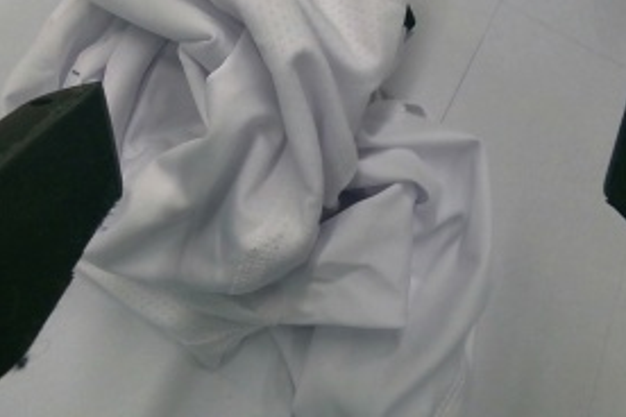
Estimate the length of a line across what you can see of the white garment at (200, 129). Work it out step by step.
Actual size ≈ 15.6 cm
Opposite edges: (12, 77), (486, 209)
Size in the image = √((486 − 12)² + (209 − 77)²) = 492 px
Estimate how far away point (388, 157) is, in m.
0.151
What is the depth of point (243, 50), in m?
0.123
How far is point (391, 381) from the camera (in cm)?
14.1
